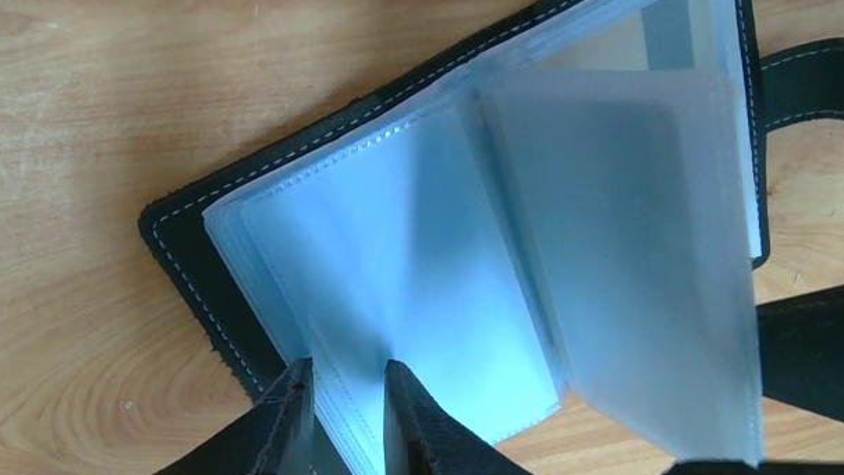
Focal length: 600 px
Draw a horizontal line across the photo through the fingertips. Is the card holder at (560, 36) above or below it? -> Above
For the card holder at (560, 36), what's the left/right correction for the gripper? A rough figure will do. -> Right: 5 cm
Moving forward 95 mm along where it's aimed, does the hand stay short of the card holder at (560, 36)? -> No
